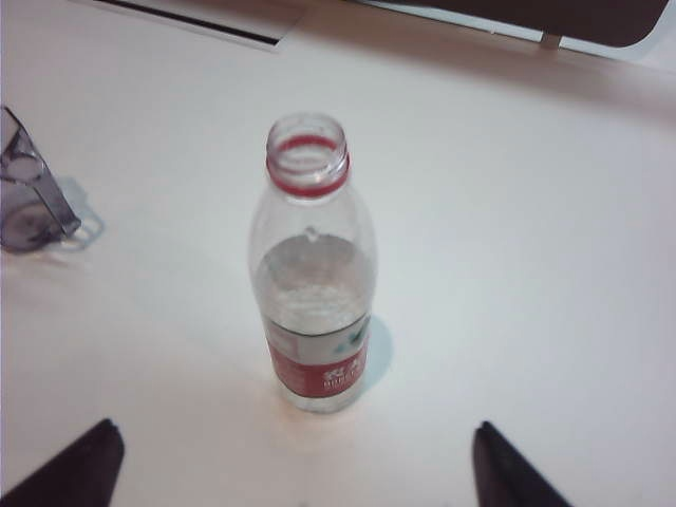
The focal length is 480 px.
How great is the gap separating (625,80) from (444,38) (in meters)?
0.23

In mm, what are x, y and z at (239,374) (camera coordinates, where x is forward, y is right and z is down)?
(353, -77, 90)

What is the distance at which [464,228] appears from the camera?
1.438 feet

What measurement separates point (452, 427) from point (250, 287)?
0.19 metres

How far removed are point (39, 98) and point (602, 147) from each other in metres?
0.62

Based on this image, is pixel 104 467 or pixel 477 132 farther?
pixel 477 132

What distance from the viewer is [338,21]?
2.121 feet

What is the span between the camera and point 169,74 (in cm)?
57.1

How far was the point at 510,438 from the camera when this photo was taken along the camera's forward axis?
0.33m

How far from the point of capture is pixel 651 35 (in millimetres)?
640

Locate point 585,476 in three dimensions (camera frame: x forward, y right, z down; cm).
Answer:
(31.5, 15.8, 14.7)

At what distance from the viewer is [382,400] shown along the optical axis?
343mm

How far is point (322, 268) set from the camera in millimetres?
221

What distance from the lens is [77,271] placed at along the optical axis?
15.89 inches

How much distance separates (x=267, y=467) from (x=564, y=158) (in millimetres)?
405

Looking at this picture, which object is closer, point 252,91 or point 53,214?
point 53,214

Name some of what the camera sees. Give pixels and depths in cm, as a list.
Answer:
- mug (26, 194): 36.8 cm
- bottle (312, 275): 22.1 cm

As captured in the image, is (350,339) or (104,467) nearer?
(104,467)
